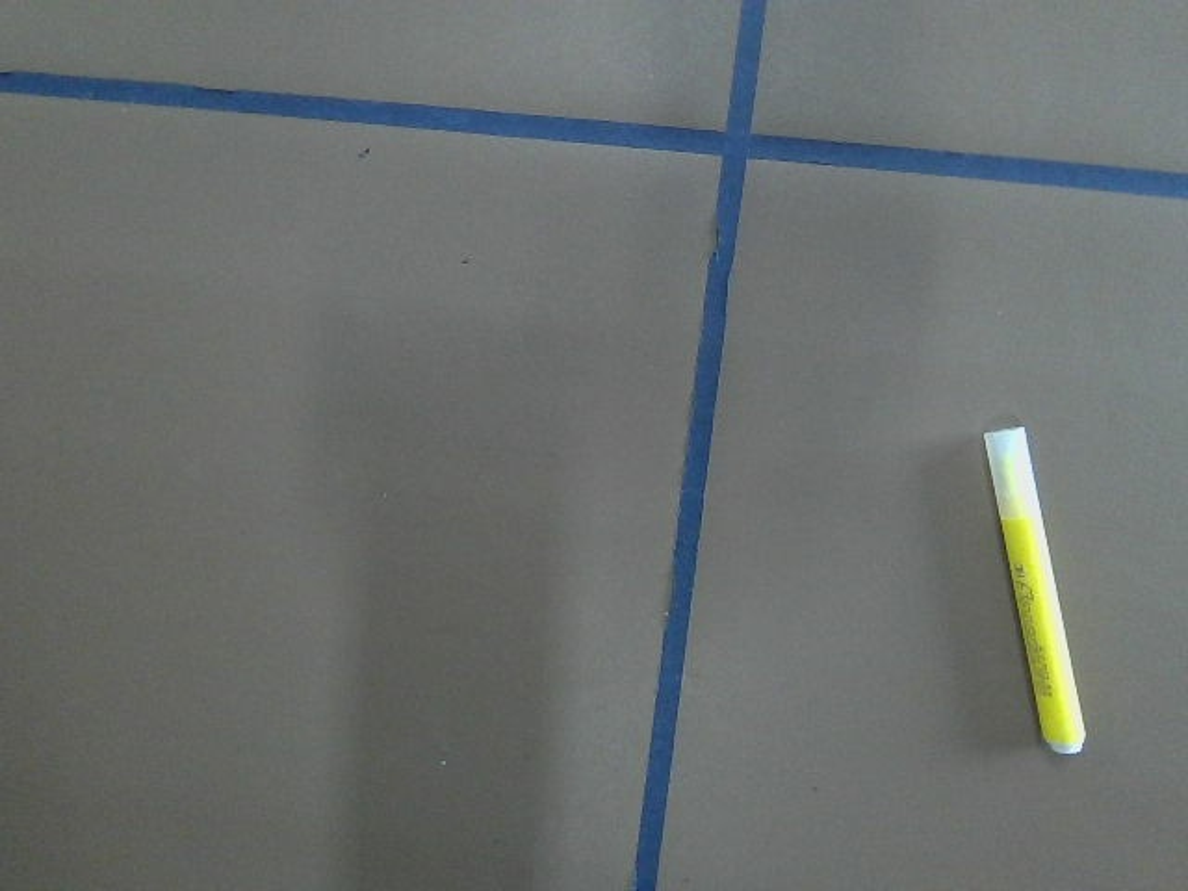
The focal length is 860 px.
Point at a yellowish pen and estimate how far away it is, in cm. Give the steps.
Location: (1058, 704)
Edge pixels: (1004, 429), (1067, 752)
Span in pixels = sqrt((1067 - 1004)^2 + (752 - 429)^2) = 329 px
Real span: about 13.4 cm
Depth = focal length * real span / span in pixels = 860 * 13.4 / 329 = 35.0 cm
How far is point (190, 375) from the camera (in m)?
0.381
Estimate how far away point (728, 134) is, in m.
0.362
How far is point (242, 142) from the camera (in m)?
0.378
